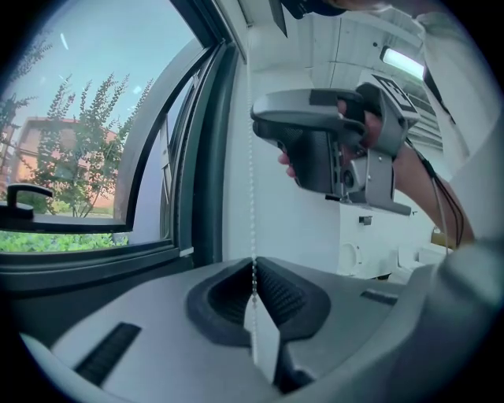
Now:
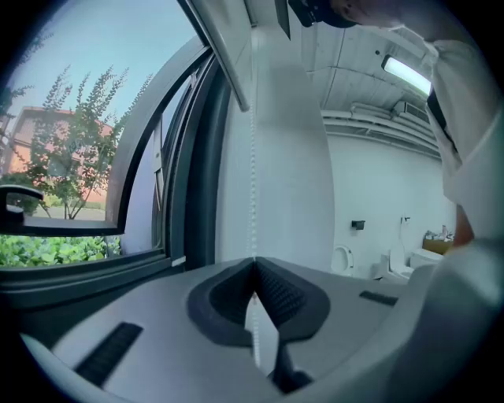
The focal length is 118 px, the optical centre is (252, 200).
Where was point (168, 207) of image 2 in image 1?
[177, 199]
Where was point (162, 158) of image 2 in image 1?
[169, 154]
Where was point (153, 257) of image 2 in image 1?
[162, 247]
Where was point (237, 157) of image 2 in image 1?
[241, 152]
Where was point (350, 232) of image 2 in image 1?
[358, 228]
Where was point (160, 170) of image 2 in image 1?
[167, 165]
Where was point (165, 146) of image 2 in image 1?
[172, 142]
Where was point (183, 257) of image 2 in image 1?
[191, 248]
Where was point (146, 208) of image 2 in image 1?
[154, 204]
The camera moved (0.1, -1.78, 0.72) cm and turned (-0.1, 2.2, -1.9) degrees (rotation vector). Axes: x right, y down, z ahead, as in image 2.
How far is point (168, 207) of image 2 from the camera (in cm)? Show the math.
Match in image 1: (177, 199)
Lens distortion: too large to triangulate
Depth ≈ 17.0 cm
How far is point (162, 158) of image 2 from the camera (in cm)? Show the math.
Match in image 1: (169, 154)
Lens distortion: too large to triangulate
Depth ≈ 21.9 cm
